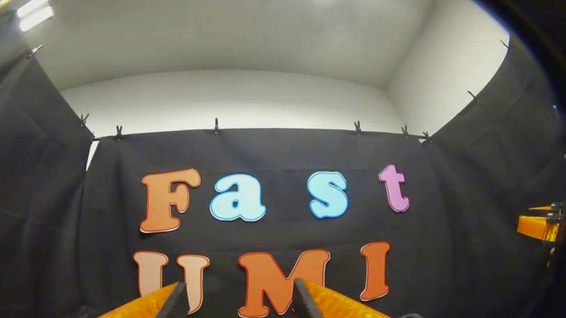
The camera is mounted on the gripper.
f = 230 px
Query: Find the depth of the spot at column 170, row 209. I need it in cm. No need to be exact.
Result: 74 centimeters
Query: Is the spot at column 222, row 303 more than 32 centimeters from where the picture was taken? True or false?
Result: true
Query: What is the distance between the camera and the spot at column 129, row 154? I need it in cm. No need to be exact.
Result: 88 centimeters
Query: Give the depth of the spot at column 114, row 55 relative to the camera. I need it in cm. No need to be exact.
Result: 171 centimeters
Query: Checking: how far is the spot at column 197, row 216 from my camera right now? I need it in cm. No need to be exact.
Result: 75 centimeters
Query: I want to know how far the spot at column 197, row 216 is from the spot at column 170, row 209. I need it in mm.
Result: 119 millimeters
